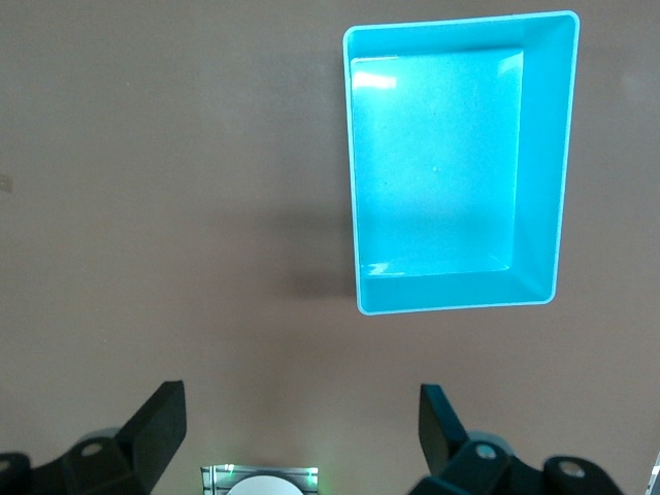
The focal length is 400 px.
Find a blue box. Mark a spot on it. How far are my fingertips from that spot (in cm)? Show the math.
Where the fingertips would meet: at (306, 394), depth ≈ 16.4 cm
Blue box: at (541, 155), depth ≈ 48.0 cm
Forward = object depth - fingertip depth = 48.0 - 16.4 = 31.6 cm
Right of the fingertips ≈ 26.4 cm
Down from the fingertips ≈ -17.3 cm
Total distance = √(forward² + right² + down²) = √(31.6² + 26.4² + (-17.3)²) = 44.7 cm
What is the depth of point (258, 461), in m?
0.662
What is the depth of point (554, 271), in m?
0.476
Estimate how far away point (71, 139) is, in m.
0.524
